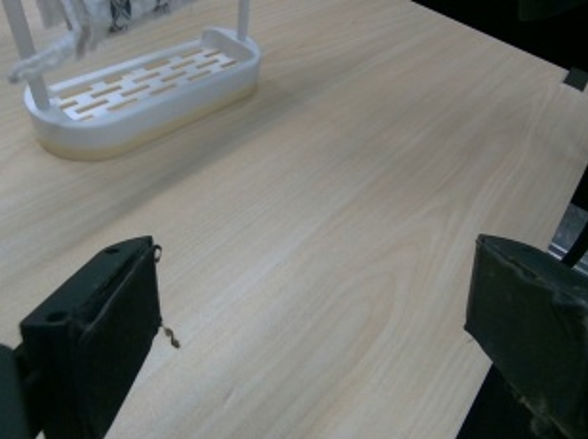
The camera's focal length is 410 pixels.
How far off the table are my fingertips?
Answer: I'd estimate 8.4 cm.
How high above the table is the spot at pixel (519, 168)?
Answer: It's 0.0 cm up.
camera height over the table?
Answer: It's 17.3 cm up.
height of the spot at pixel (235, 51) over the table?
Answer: It's 1.8 cm up.
